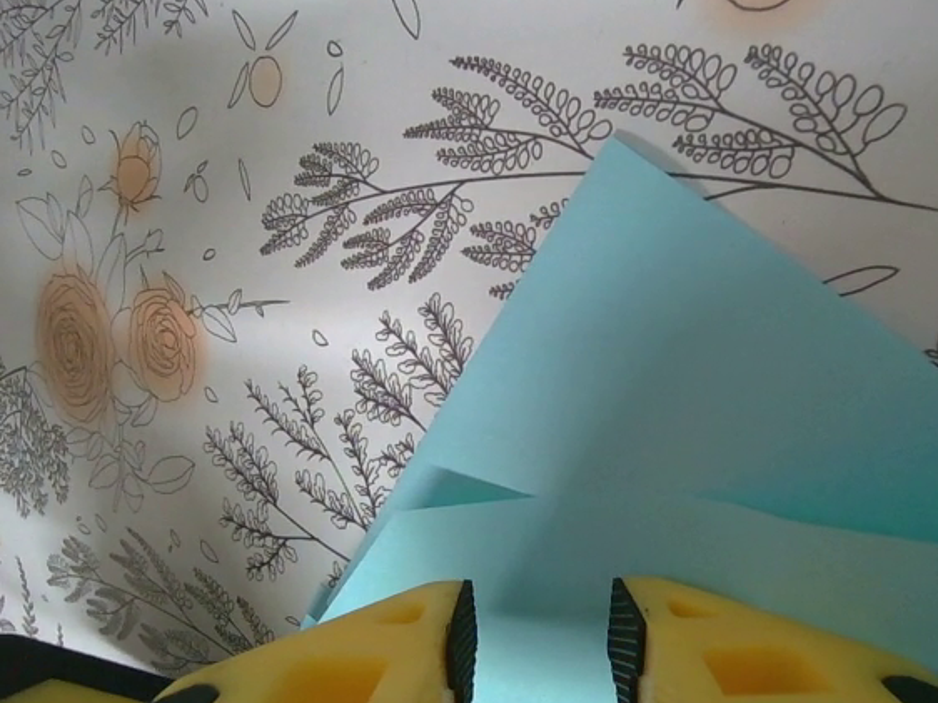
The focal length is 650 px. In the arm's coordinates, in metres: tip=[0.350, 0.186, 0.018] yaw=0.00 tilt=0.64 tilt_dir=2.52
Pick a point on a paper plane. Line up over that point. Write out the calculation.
Paper plane: pixel (718, 413)
Where the gripper would land: (566, 593)
Gap right in the picture ≈ 0.024 m
Gap up in the picture ≈ 0.030 m
Picture right, in the arm's axes = (cos(yaw), sin(yaw)) = (cos(0.00), sin(0.00)) = (1.000, 0.000)
Picture up, in the arm's axes = (-sin(yaw), cos(yaw)) = (0.000, 1.000)
Move = gap right × picture right + gap up × picture up = 0.024 × (1.000, 0.000) + 0.030 × (0.000, 1.000) = (0.024, 0.030) m
New position = tip + move = (0.350, 0.186) + (0.024, 0.030) = (0.374, 0.216) m
Distance to move = √(0.024² + 0.030²) = 0.038 m
Lined up before moving (within 0.02 m)? 0.038 ≥ 0.02, so no
